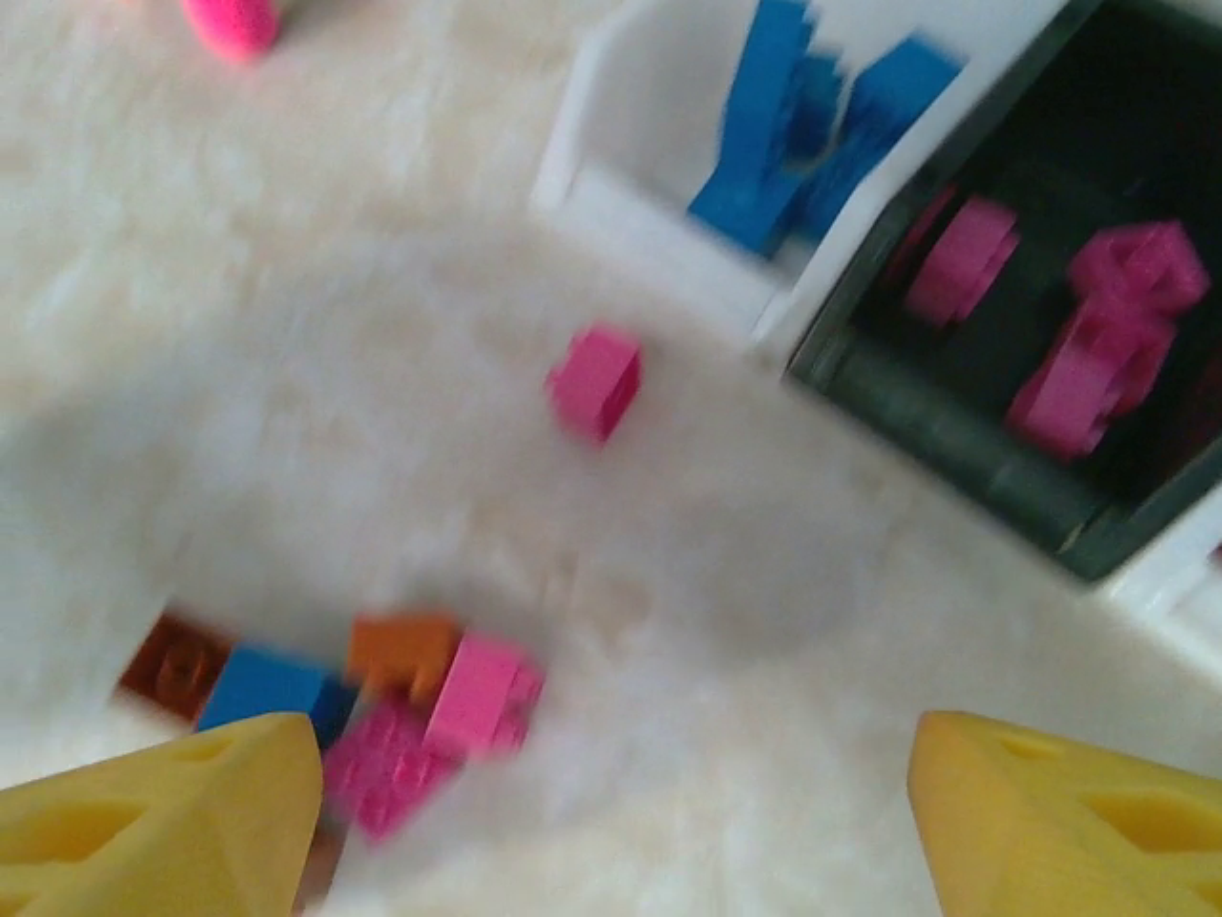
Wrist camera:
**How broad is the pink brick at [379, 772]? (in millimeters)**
33 mm.

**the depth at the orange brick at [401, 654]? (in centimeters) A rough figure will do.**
23 cm.

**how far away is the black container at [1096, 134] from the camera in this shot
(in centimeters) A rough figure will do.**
29 cm.

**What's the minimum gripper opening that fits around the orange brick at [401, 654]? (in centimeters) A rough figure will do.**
3 cm.

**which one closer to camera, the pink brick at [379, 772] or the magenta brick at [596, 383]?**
The pink brick.

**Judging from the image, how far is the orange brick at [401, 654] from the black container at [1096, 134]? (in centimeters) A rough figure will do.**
32 cm.

